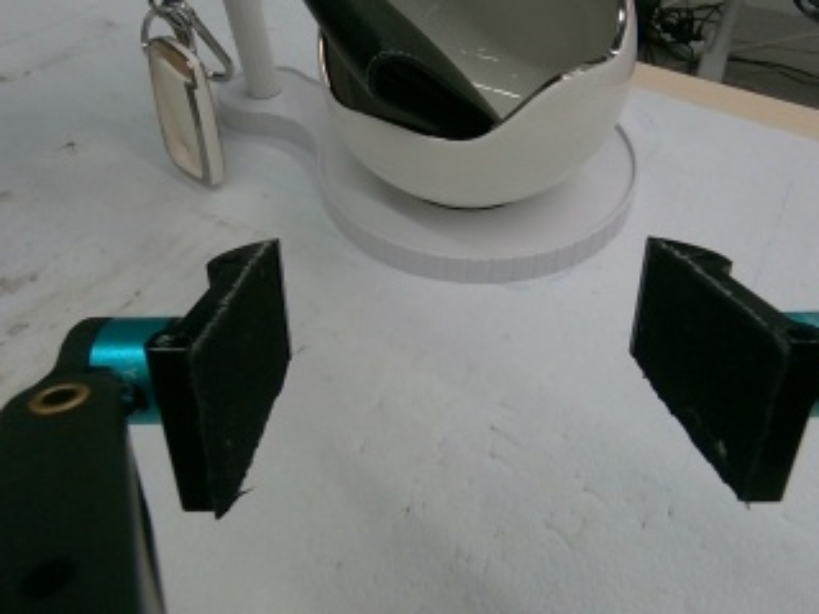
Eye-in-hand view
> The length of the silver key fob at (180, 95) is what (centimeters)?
6.7
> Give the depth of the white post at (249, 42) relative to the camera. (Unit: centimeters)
31.3
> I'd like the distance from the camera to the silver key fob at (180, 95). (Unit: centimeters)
26.7
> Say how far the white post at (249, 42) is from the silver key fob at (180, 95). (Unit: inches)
2.7
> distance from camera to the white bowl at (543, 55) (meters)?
0.283
